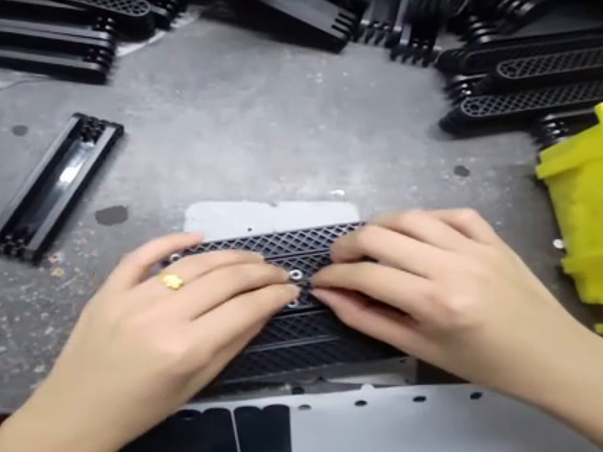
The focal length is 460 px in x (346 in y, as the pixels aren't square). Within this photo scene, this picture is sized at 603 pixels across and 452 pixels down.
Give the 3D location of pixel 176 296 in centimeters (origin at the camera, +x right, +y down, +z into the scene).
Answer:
(-5.9, 4.3, 21.2)

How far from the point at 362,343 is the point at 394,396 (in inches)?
2.03

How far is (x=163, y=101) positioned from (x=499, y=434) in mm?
376

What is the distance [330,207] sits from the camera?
1.092 ft

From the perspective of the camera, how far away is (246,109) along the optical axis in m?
0.342

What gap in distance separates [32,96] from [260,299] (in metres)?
0.261

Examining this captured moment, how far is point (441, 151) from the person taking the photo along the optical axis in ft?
1.190

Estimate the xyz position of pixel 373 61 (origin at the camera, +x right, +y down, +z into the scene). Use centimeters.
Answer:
(5.7, -17.7, 37.6)

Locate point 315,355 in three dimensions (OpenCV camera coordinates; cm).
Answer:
(0.6, 9.4, 26.9)

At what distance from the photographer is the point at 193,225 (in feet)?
1.017

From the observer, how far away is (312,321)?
0.273 m

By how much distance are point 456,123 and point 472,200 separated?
8.1 cm

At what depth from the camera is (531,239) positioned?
1.160 feet

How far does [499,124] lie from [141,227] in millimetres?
291

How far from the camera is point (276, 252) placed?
0.917 ft

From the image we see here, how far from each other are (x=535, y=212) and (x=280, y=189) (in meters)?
0.188

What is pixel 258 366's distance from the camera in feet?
0.866

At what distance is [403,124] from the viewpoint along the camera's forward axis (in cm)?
36.3
